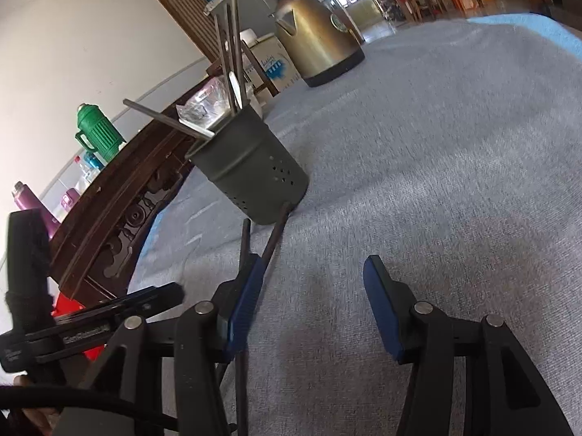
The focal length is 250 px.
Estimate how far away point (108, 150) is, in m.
0.76
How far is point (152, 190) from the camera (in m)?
0.58
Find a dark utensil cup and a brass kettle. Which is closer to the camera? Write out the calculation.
Dark utensil cup: at (244, 160), depth ≈ 20.5 cm
Brass kettle: at (323, 50), depth ≈ 45.7 cm
Comparison: 20.5 < 45.7
Answer: dark utensil cup
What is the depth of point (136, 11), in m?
1.49
